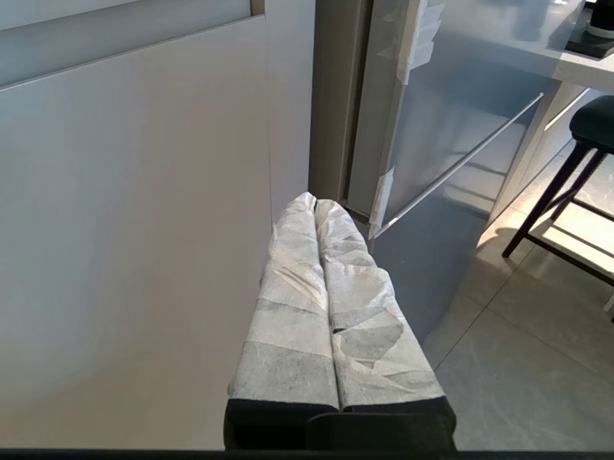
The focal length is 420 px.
Operator: Which is farther from the spot the photo was taken from, the point at x=545, y=115 or the point at x=123, y=237? Use a full sentence.
Robot: Comparing the point at x=545, y=115 with the point at x=123, y=237, the object at greater depth is the point at x=545, y=115.
Operator: Of the point at x=485, y=299 and the point at x=190, y=71, which lies nearer to the camera? Use a full sentence.
Robot: Of the point at x=190, y=71 and the point at x=485, y=299, the one nearer the lens is the point at x=190, y=71.
Operator: Distance of the point at x=189, y=69 from the lens? Use a full sentence.
Robot: From the viewpoint of this photo, the point at x=189, y=69 is 12.8 inches away.
Operator: From this vantage point, how far off is the point at x=391, y=111? Use a full sentence.
Robot: The point at x=391, y=111 has a depth from the camera of 17.4 inches.
